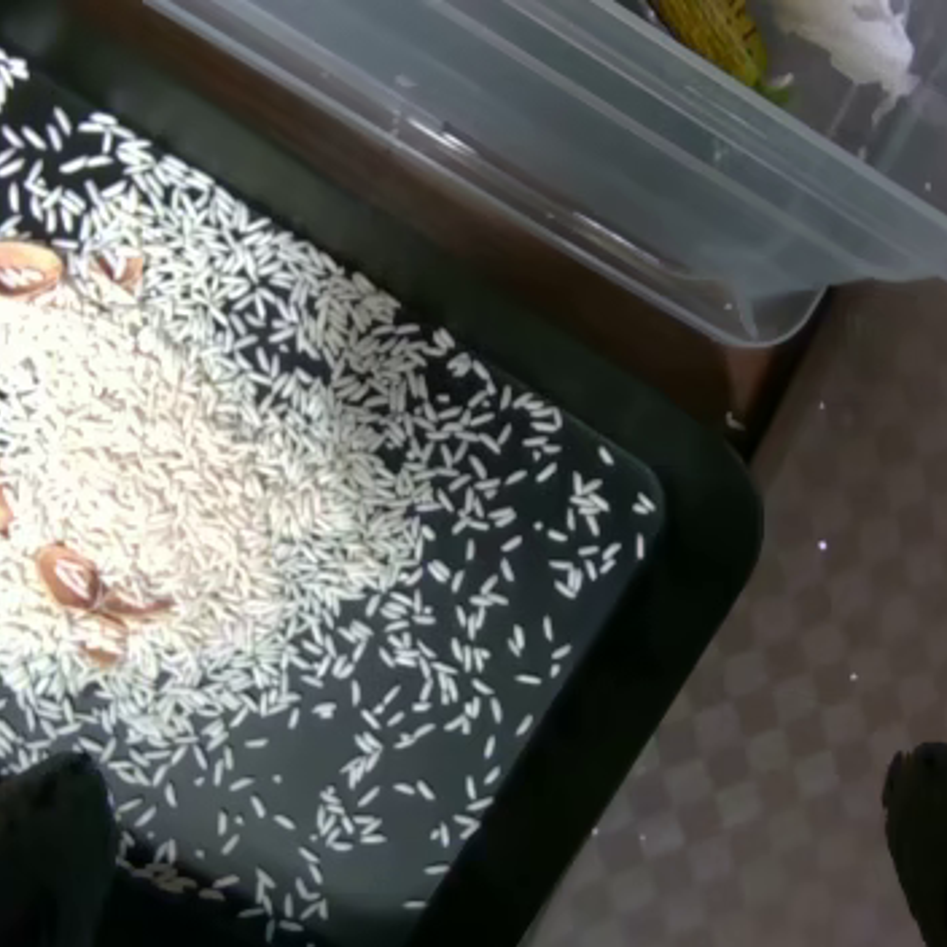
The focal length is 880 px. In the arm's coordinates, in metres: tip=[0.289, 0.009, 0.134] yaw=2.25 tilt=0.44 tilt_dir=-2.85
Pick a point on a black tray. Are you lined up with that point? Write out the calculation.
Black tray: at (598, 725)
Spot straight below the gripper: (396, 584)
Error right in the picture ≈ 0.054 m
Error up in the picture ≈ -0.037 m
Picture right, in the arm's axes = (cos(yaw), sin(yaw)) = (cos(2.25), sin(2.25)) = (-0.628, 0.778)
Picture up, in the arm's axes = (-sin(yaw), cos(yaw)) = (-0.778, -0.628)
Move = error right × picture right + error up × picture up = 0.054 × (-0.628, 0.778) + (-0.037) × (-0.778, -0.628) = (-0.005, 0.065) m
Goal = tip + move = (0.289, 0.009) + (-0.005, 0.065) = (0.284, 0.074) m
Distance to move = √((-0.005)² + 0.065²) = 0.065 m
Lined up (within 0.02 m)? 0.065 ≥ 0.02, so no
